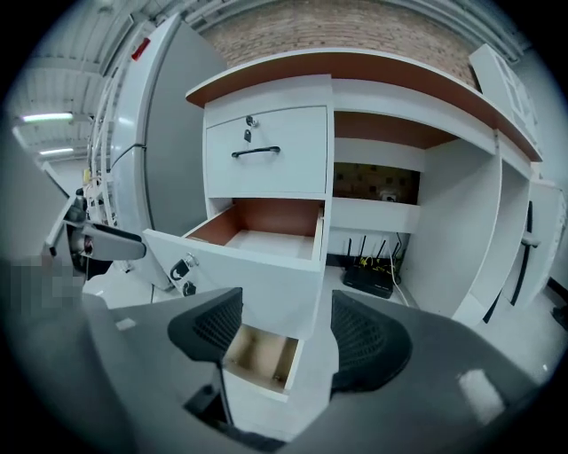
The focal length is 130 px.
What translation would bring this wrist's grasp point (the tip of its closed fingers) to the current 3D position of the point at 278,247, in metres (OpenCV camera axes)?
(-0.015, 0.015, 0.274)

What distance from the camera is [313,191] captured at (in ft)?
0.840

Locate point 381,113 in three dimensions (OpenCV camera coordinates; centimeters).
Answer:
(19.4, -22.5, 19.1)

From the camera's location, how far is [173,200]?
519 millimetres

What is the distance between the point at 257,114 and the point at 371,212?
623 mm

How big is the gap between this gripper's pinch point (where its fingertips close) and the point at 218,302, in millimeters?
54

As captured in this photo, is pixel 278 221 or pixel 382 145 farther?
pixel 382 145

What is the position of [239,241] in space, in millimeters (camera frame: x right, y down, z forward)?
(-146, 55, 406)

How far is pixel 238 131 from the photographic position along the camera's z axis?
261 mm

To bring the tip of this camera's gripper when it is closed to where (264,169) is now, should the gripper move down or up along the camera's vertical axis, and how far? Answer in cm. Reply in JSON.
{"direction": "up", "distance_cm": 16.9}

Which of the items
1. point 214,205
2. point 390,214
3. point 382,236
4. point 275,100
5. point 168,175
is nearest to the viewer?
point 275,100

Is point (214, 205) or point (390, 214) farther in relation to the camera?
point (390, 214)

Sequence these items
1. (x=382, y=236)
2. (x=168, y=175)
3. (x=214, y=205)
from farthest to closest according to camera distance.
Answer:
(x=382, y=236) > (x=168, y=175) > (x=214, y=205)

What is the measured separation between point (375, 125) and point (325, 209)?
13.98 inches

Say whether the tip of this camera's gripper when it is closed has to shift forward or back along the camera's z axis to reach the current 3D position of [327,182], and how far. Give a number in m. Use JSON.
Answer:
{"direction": "forward", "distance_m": 0.137}

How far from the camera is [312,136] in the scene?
227 mm

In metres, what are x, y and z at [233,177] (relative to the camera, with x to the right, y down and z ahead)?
(-0.123, -0.110, 0.295)

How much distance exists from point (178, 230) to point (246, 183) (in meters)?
0.531

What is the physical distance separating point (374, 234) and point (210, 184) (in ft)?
2.659

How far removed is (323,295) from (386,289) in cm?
30.8

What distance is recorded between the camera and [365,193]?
2.312ft

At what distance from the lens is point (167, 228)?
49.6 cm

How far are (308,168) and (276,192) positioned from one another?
0.267 feet

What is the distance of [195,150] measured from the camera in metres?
0.597

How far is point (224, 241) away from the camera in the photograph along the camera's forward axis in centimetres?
37.8

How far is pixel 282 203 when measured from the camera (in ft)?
1.292

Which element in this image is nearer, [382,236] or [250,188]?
[250,188]
